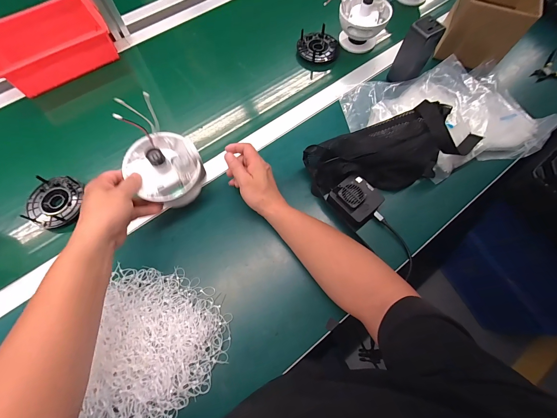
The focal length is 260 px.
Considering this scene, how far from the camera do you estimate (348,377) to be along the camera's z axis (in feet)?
1.034

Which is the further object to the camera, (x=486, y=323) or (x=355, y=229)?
(x=486, y=323)

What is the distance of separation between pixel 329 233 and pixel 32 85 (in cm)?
69.1

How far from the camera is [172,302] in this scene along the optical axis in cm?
42.0

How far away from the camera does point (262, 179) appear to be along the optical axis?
1.405 ft

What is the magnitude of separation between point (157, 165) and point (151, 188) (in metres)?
0.042

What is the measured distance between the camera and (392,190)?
50.3cm

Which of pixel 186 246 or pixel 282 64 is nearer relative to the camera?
pixel 186 246

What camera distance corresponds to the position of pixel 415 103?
506 mm

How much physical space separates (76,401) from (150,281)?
0.569 feet

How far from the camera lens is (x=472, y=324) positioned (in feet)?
3.557

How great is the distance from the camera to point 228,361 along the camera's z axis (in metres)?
0.401

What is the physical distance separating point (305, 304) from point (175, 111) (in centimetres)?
51.5

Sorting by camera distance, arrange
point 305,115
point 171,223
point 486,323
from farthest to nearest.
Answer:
1. point 486,323
2. point 305,115
3. point 171,223

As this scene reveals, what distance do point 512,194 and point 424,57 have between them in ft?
1.284

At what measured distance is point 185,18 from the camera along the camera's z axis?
26.91 inches

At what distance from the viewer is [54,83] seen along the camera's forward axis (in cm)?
58.1

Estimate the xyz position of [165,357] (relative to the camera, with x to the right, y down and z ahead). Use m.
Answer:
(-0.165, 0.217, 0.382)

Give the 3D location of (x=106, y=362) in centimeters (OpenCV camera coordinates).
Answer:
(-24.3, 21.6, 37.0)

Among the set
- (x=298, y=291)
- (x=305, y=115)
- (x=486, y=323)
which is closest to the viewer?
(x=298, y=291)

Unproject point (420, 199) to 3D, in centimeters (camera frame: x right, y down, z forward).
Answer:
(27.2, -1.8, 50.2)

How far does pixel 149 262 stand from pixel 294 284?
25.4 cm
